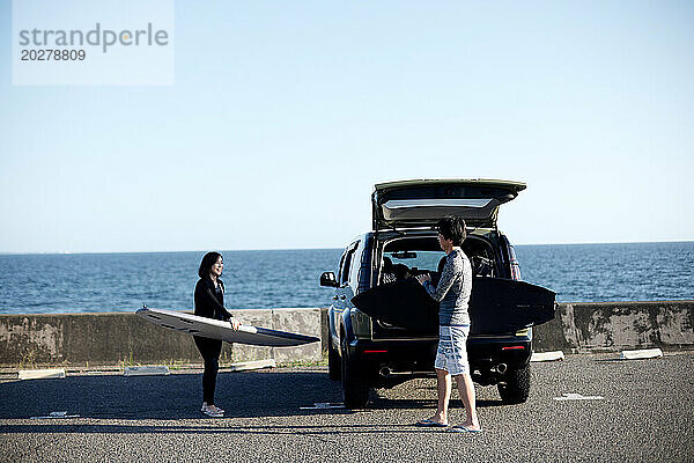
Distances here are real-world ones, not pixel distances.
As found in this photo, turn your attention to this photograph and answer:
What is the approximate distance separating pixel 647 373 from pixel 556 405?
2710mm

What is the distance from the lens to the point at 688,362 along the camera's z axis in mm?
12125

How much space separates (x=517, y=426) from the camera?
25.9 feet

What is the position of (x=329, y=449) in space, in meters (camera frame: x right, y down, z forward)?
(-0.14, 1.75, 7.02)

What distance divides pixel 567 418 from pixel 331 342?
4257mm

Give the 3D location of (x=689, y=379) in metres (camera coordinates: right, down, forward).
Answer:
(4.13, 1.78, 10.52)

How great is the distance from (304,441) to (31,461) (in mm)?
2175

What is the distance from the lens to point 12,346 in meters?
13.2

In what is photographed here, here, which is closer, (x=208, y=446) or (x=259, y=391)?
(x=208, y=446)

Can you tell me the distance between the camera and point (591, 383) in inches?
410

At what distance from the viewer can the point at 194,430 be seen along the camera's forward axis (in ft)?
26.3

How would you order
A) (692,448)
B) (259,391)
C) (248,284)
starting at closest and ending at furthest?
(692,448) → (259,391) → (248,284)

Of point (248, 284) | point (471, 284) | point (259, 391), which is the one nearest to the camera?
point (471, 284)

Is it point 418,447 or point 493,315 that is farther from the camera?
point 493,315

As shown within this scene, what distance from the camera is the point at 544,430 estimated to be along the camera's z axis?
7.68 metres

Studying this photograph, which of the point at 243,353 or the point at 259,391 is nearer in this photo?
the point at 259,391

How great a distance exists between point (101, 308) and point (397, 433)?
5320 cm

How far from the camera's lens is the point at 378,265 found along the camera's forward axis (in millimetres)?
8727

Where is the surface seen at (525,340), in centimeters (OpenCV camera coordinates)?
(176, 108, 861)

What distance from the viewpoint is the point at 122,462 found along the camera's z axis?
6.69 m

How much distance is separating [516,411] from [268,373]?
4.68 meters

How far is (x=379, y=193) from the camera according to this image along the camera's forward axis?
866cm

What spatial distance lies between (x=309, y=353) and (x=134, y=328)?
2741mm
